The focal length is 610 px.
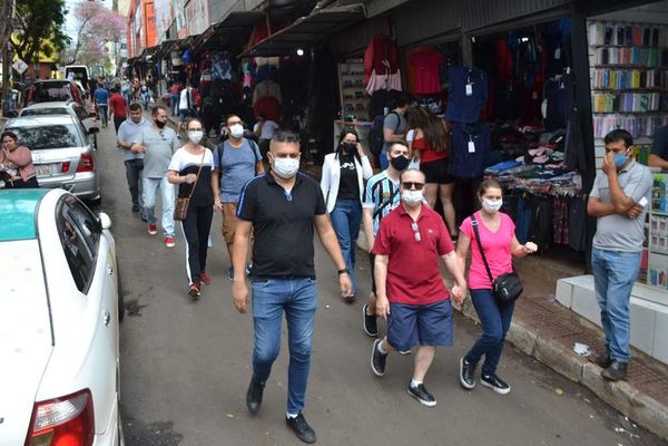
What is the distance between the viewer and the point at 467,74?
768 cm

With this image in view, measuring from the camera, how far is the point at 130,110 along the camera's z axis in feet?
29.7

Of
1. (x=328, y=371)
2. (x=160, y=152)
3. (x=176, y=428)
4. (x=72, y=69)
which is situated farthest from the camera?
(x=72, y=69)

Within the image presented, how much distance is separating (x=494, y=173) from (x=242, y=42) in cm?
1200

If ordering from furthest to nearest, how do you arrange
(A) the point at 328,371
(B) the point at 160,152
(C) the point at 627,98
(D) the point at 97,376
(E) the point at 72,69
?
(E) the point at 72,69 → (B) the point at 160,152 → (C) the point at 627,98 → (A) the point at 328,371 → (D) the point at 97,376

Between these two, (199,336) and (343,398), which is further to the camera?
(199,336)

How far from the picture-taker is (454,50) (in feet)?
30.6

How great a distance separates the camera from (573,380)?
485 cm

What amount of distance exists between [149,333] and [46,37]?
101 feet

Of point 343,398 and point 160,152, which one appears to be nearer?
point 343,398

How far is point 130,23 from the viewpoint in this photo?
211ft

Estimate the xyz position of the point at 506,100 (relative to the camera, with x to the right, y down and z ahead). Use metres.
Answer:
(2.65, -1.88, 9.41)

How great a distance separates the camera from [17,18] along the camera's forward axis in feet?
78.5

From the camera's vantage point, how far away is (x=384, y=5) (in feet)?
29.2

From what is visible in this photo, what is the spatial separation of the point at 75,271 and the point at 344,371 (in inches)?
93.1

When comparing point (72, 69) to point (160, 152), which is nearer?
point (160, 152)

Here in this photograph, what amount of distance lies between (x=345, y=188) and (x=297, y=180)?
2.23 m

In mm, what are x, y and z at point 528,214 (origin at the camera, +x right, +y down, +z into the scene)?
(2153, -93, 6773)

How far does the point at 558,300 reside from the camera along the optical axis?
19.8ft

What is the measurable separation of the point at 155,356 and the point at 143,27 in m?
47.3

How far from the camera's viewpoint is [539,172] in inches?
274

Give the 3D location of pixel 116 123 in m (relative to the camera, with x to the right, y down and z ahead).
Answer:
(-6.11, -2.80, 17.16)

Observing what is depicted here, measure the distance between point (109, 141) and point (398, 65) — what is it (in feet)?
44.7
